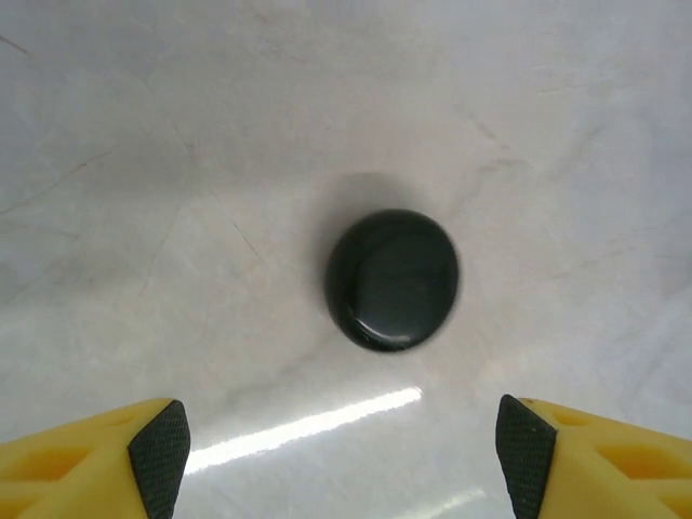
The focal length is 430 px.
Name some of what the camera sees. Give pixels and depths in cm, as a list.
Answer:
- closed round black charging case [393, 280]: 13.7 cm

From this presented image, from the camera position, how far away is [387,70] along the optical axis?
0.14 m

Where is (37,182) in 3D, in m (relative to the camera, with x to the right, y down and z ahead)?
(-0.079, -0.021, 0.110)

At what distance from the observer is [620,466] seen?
0.07 metres

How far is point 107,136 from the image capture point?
11.4cm

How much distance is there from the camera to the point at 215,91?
0.12 m

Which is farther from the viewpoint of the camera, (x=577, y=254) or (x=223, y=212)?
(x=577, y=254)

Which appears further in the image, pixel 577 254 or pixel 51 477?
pixel 577 254

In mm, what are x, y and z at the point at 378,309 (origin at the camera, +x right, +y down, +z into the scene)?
(13, 16, 137)

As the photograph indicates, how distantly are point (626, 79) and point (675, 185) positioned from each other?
6.8 cm

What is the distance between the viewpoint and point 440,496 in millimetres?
189

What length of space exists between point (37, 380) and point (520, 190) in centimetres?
18.2

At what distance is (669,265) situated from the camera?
9.05 inches

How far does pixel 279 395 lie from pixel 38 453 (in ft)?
0.29

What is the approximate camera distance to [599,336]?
0.22 m

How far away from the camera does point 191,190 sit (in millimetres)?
125

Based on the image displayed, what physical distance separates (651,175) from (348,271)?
179 mm

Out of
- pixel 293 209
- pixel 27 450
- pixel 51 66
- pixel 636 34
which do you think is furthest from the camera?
pixel 636 34
